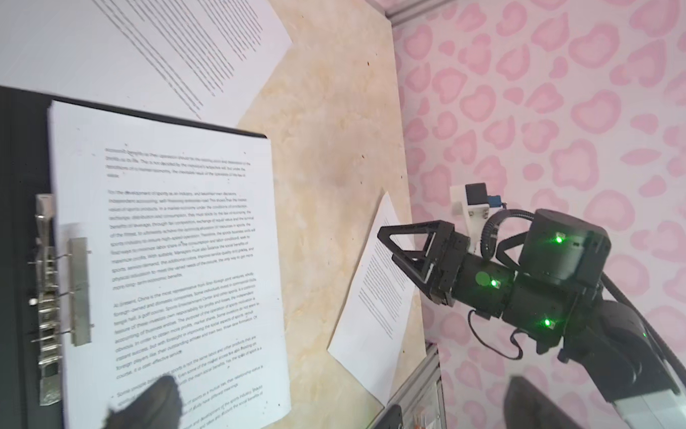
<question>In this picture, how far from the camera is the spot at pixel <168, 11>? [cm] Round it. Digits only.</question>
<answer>33</answer>
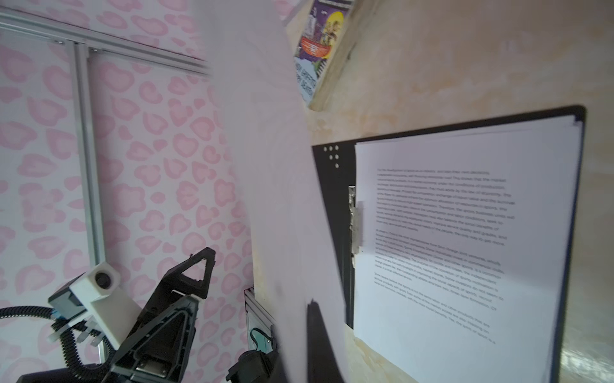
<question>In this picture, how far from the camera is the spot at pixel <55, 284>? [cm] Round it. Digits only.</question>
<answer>52</answer>
